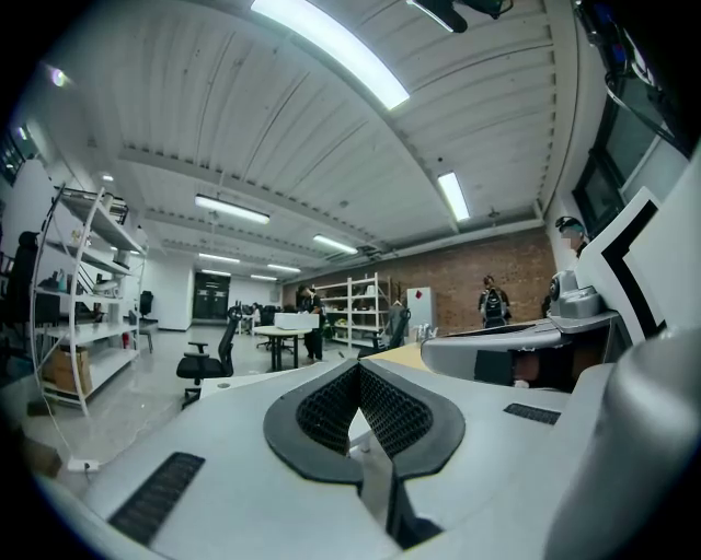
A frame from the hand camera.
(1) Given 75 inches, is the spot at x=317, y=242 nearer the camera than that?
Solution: nope
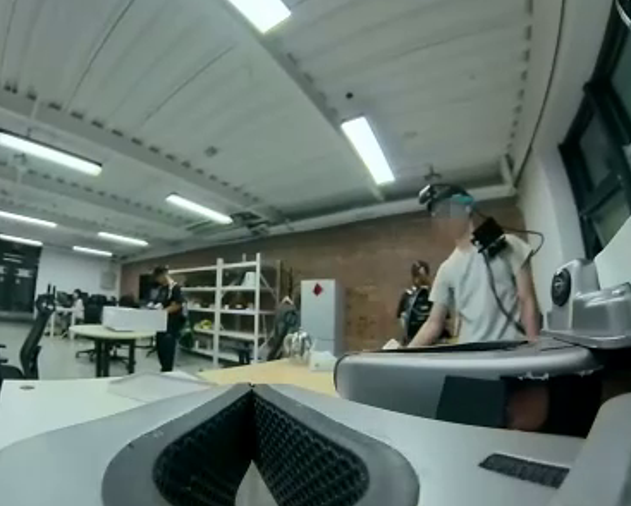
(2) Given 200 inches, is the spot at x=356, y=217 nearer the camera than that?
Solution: yep
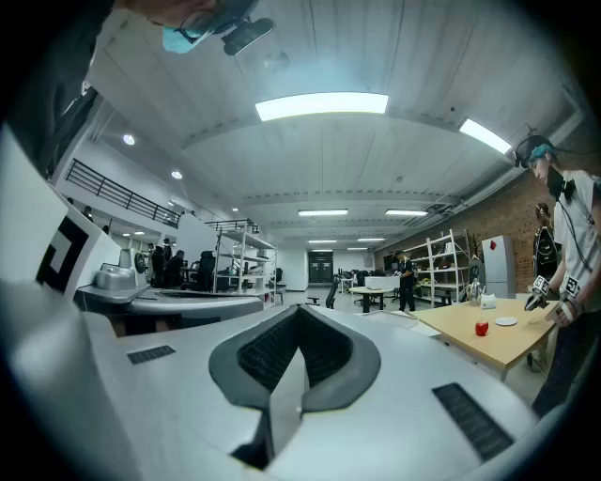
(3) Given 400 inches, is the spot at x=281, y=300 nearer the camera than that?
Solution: yep
